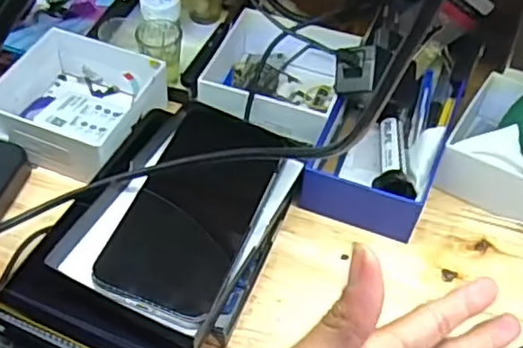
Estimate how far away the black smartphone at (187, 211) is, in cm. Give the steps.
Opposite edges: (236, 118), (144, 301)
Physical size across the view ≈ 13.1 cm
Apparent size = √((236 - 144)² + (301 - 118)²) = 205 px
Focal length ≈ 650 px
Distance from the camera = focal length × physical size / apparent size = 650 × 13.1 / 205 = 41.5 cm
